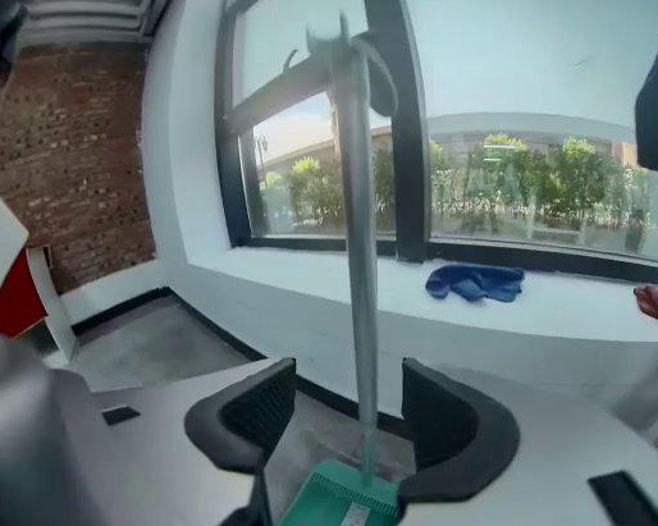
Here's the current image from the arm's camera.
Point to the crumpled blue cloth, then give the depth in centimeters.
column 475, row 280, 33cm
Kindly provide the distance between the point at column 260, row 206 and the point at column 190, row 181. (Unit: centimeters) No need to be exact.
39cm
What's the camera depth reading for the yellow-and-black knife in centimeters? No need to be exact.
I can't tell, because I don't see any yellow-and-black knife.
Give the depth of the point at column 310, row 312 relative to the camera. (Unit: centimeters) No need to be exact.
42cm
